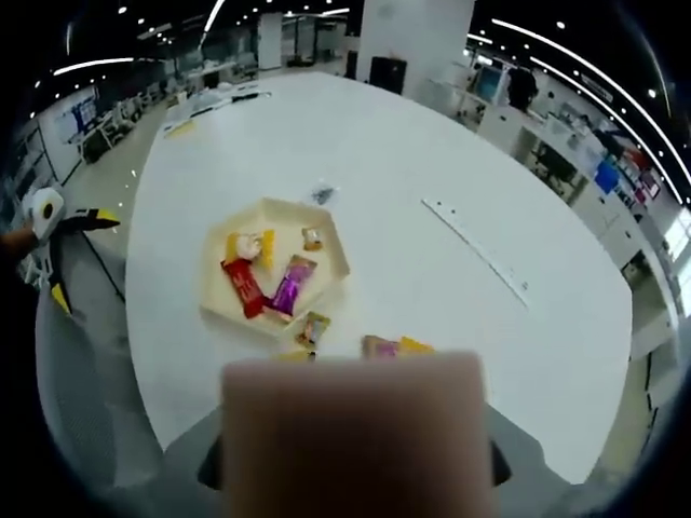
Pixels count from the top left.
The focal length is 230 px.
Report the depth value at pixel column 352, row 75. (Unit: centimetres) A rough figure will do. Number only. 266
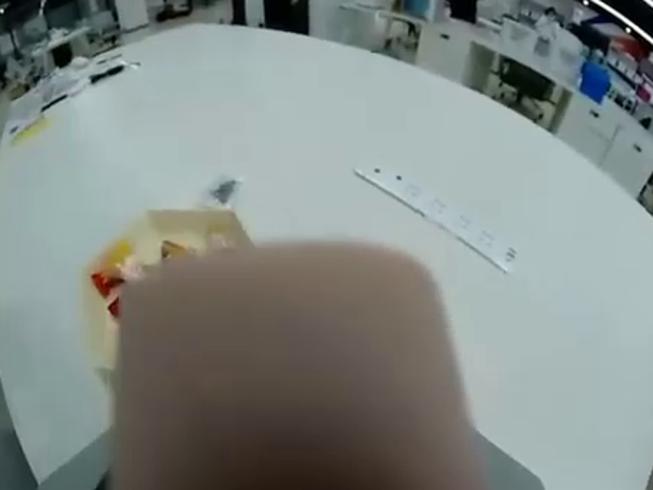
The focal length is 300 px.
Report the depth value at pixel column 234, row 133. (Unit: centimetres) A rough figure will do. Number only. 48
